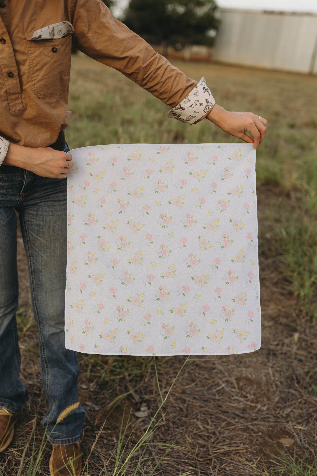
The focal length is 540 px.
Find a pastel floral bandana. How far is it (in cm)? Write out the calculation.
Pixel: (162, 251)
Edges: (159, 355), (166, 145)
Apparent size = sqrt((166 - 159)^2 + (355 - 145)^2) = 210 px
Real size ≈ 56.7 cm
Distance = focal length * real size / apparent size = 540 * 56.7 / 210 = 145.8 cm
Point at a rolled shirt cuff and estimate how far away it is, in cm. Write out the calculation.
Pixel: (194, 105)
Edges: (177, 119), (209, 90)
Apparent size = sqrt((209 - 177)^2 + (119 - 90)^2) = 43 px
Real size ≈ 11.7 cm
Distance = focal length * real size / apparent size = 540 * 11.7 / 43 = 146.9 cm
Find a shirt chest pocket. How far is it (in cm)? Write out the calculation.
Pixel: (50, 66)
Edges: (48, 97), (51, 39)
Apparent size = sqrt((51 - 48)^2 + (97 - 39)^2) = 58 px
Real size ≈ 13.7 cm
Distance = focal length * real size / apparent size = 540 * 13.7 / 58 = 127.6 cm
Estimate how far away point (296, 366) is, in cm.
198.0
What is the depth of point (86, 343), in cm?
144.9
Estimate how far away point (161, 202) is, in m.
1.47
